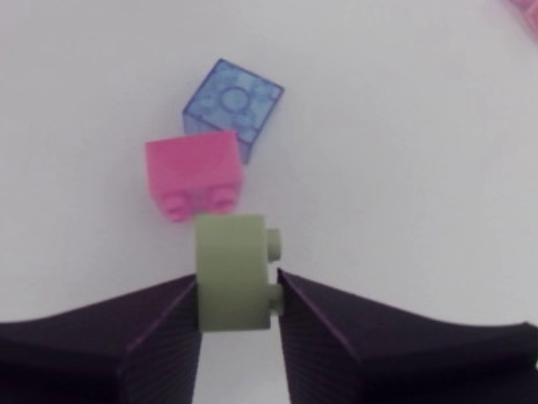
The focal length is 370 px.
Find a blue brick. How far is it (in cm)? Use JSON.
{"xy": [237, 96], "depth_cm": 14.5}
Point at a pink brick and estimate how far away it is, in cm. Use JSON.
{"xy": [194, 169], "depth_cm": 12.1}
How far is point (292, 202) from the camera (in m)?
0.15
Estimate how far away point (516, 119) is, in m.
0.18
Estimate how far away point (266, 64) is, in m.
0.17
